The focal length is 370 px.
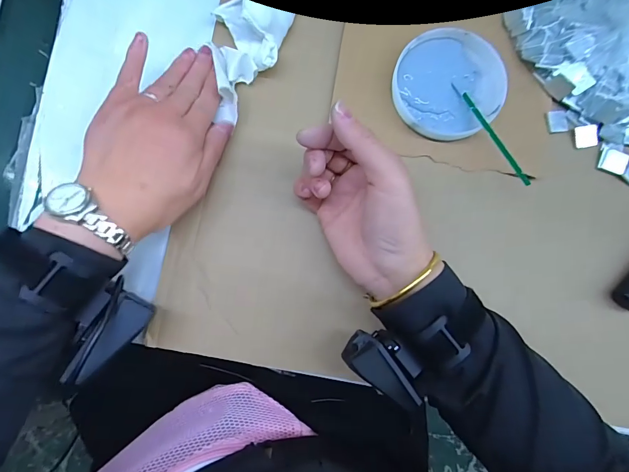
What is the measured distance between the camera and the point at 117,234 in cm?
26.0

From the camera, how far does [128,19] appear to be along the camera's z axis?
0.354 meters

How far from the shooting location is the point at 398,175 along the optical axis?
9.57 inches

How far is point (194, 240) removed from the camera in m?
0.333

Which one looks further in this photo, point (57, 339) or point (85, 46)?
point (85, 46)

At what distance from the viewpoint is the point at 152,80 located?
0.319 m

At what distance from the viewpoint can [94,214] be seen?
9.84 inches

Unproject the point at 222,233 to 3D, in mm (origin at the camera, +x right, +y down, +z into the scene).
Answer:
(-84, -2, 336)

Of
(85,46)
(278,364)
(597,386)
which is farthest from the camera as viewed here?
(597,386)

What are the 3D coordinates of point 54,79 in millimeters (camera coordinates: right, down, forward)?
(-248, -150, 352)

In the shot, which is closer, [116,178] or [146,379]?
[116,178]

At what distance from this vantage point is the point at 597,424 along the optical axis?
264 mm

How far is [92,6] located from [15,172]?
0.176 m

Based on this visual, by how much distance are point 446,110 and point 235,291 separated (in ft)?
0.837

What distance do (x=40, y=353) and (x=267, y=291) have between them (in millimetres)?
165

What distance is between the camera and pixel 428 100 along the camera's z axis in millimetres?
343

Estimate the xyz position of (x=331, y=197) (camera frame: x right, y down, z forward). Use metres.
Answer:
(0.015, -0.032, 0.310)

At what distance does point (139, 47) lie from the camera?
0.302 meters

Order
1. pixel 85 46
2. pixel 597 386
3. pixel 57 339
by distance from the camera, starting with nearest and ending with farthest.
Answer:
pixel 57 339
pixel 85 46
pixel 597 386

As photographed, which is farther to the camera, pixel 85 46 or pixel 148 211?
pixel 85 46

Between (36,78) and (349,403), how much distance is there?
0.448 metres

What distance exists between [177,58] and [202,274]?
20.0cm

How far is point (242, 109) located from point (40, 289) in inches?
8.60
